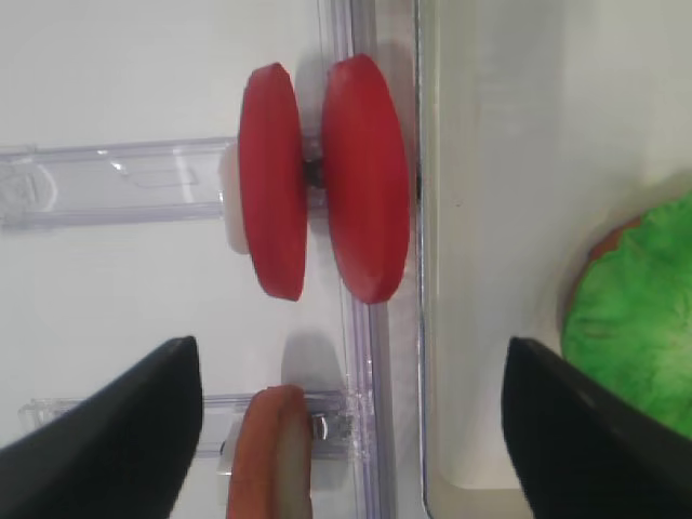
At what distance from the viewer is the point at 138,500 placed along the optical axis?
8.9cm

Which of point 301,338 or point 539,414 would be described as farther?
point 301,338

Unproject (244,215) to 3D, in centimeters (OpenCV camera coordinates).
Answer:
(-2.9, -0.6, 14.8)

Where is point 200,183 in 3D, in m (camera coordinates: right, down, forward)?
(-0.065, -0.023, 0.234)

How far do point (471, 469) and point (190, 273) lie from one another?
0.570 feet

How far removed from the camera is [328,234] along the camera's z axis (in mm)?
240

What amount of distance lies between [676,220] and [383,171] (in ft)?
0.43

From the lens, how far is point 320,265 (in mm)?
245

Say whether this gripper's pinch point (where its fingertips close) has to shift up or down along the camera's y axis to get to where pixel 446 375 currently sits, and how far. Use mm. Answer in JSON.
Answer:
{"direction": "down", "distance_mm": 40}

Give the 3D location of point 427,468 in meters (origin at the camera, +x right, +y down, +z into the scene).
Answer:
(0.041, 0.119, 0.273)

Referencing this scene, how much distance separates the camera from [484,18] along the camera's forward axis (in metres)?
0.21

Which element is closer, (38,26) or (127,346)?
(38,26)

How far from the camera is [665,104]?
214 millimetres

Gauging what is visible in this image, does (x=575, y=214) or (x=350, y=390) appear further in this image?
(x=350, y=390)

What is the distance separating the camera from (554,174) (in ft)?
0.74

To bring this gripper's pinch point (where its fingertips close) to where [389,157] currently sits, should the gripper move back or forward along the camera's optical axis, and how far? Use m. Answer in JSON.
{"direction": "forward", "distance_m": 0.029}

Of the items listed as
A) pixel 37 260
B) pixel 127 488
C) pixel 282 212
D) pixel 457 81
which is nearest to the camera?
pixel 127 488

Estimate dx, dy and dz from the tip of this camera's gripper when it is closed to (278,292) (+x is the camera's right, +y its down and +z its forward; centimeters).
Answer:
(-2.3, -1.0, 5.0)

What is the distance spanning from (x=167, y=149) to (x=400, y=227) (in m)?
0.13

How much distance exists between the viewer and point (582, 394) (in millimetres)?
91

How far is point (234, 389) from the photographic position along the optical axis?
0.27 m

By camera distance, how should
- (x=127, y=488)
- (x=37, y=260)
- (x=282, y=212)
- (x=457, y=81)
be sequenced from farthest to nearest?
(x=37, y=260)
(x=457, y=81)
(x=282, y=212)
(x=127, y=488)

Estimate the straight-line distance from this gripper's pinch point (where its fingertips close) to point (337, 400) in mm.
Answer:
155

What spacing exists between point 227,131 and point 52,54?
0.08m

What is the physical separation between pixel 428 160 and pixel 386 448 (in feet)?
0.49

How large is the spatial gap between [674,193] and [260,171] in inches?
7.04

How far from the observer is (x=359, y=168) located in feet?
0.53
